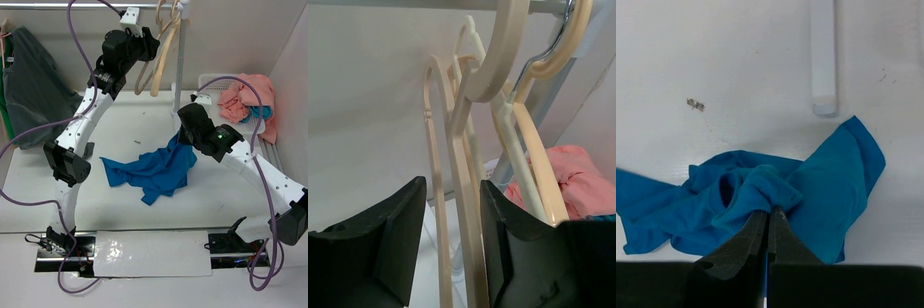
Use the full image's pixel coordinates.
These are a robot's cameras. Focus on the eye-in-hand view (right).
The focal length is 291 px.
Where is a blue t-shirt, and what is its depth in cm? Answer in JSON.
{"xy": [826, 185], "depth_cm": 20.1}
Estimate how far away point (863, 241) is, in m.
0.368
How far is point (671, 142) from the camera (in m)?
0.427
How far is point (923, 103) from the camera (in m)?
0.357
